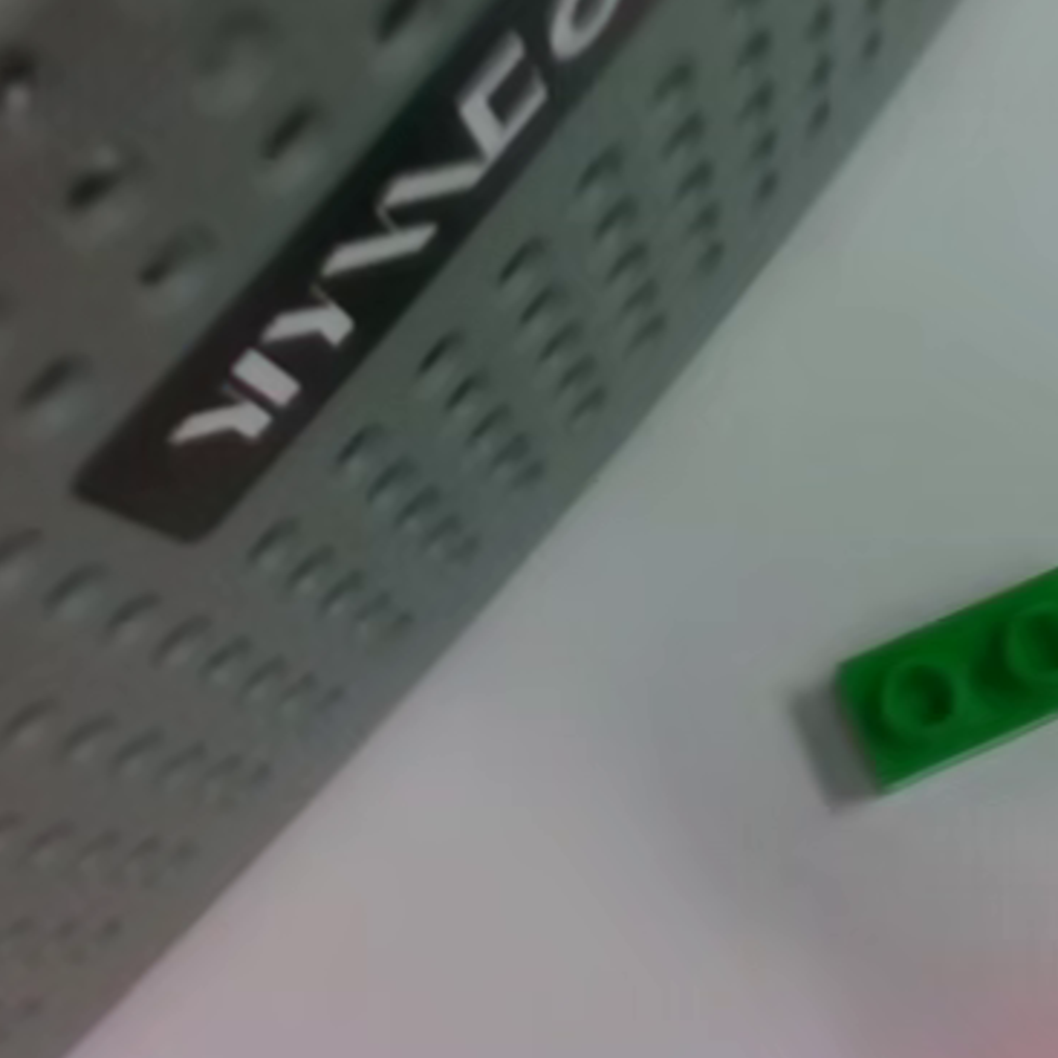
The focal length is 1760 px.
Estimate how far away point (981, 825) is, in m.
0.212
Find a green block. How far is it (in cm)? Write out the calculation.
Pixel: (975, 677)
Edges: (949, 616), (1002, 738)
Size in pixels = √((1002 - 949)² + (738 - 616)²) = 133 px
True size ≈ 1.5 cm
Depth = focal length × true size / size in pixels = 1760 × 1.5 / 133 = 19.8 cm
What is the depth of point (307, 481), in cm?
14.1
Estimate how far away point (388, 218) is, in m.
0.124
